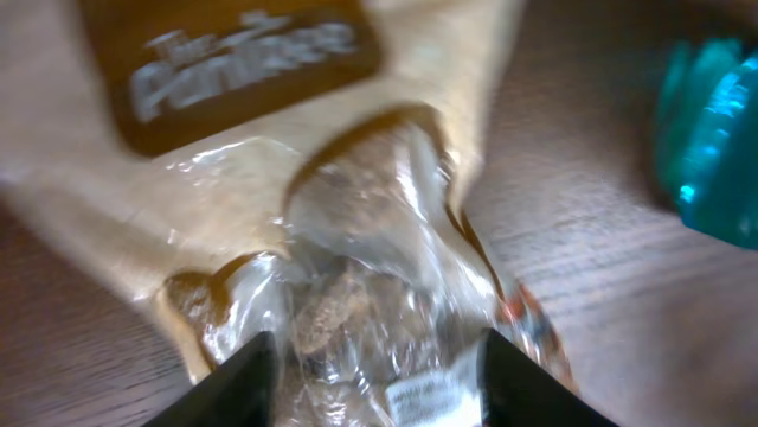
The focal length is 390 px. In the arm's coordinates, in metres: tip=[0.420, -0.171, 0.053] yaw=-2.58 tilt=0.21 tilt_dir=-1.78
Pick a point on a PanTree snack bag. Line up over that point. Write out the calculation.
PanTree snack bag: at (241, 160)
Going straight down, the gripper lands at: (360, 280)
Gap right in the picture ≈ -0.039 m
Gap up in the picture ≈ 0.039 m
Picture right, in the arm's axes = (cos(yaw), sin(yaw)) = (cos(-2.58), sin(-2.58)) = (-0.846, -0.533)
Picture up, in the arm's axes = (-sin(yaw), cos(yaw)) = (0.533, -0.846)
Move = gap right × picture right + gap up × picture up = -0.039 × (-0.846, -0.533) + 0.039 × (0.533, -0.846) = (0.054, -0.012) m
Goal = tip + move = (0.420, -0.171) + (0.054, -0.012) = (0.474, -0.183) m
Length of the move = √(0.054² + (-0.012)²) = 0.055 m
Already lined up (within 0.02 m)? 0.055 ≥ 0.02, so no
